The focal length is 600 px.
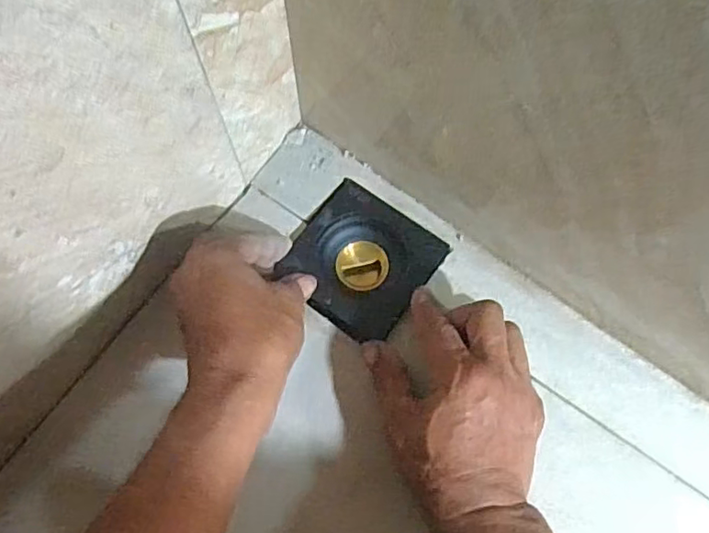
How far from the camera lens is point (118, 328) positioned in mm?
444

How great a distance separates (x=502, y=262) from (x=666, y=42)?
252 mm

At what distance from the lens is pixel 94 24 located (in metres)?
0.26

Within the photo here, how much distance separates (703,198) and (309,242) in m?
0.27

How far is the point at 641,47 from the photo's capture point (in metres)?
0.23

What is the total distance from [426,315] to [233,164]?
0.591ft

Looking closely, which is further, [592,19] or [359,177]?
[359,177]

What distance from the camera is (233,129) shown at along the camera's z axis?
415 millimetres

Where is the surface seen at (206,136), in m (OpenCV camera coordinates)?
(-0.096, -0.084, 0.389)

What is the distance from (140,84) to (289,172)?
0.633ft

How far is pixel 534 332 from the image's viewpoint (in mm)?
444

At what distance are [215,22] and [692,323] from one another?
32.9cm

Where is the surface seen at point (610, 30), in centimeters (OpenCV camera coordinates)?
(10.0, -9.2, 23.4)

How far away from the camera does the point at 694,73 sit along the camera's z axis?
0.23m

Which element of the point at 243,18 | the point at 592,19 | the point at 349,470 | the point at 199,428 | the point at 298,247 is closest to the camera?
the point at 592,19

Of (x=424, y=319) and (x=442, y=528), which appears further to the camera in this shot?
(x=424, y=319)

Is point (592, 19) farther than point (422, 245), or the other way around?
point (422, 245)

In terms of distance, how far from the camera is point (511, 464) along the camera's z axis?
0.37 m

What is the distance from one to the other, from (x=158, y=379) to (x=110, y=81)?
22.4cm

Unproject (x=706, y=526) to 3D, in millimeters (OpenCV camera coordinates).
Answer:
(237, 175, 404)

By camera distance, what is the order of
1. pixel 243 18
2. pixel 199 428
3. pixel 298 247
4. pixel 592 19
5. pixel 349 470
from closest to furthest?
pixel 592 19
pixel 199 428
pixel 243 18
pixel 349 470
pixel 298 247

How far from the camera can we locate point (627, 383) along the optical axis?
1.411 feet

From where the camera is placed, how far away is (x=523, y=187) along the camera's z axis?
36.4 cm
